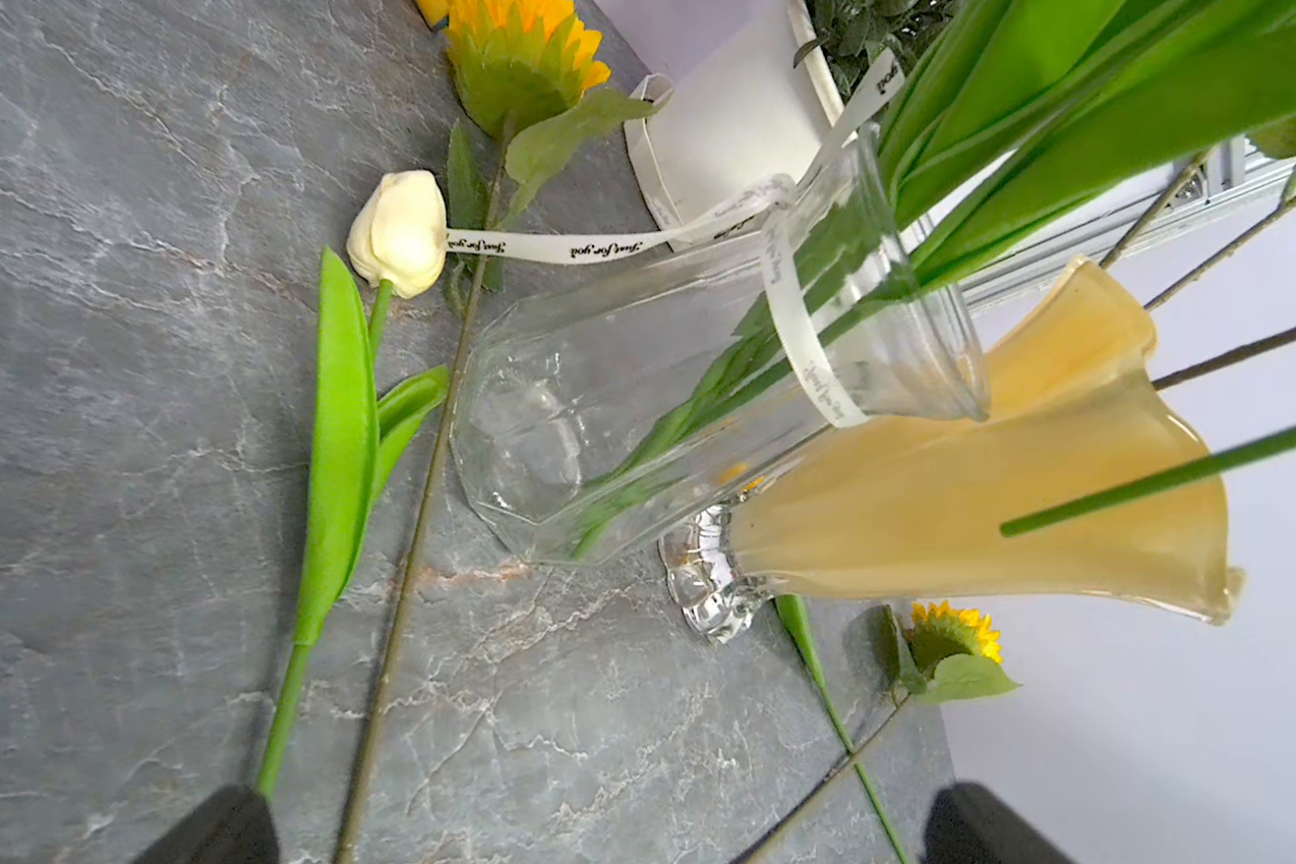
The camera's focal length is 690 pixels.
For my lab report, what is the width of the white tulip, in cm? Number only.
Answer:
3.3
How far away from the viewer does the white tulip sit, in cm? Number only.
Answer:
25.2
What is the distance between the yellow sunflower @ (521, 40) and the white tulip @ (399, 234), measured point to point, in cm? Number only.
Answer:
13.1
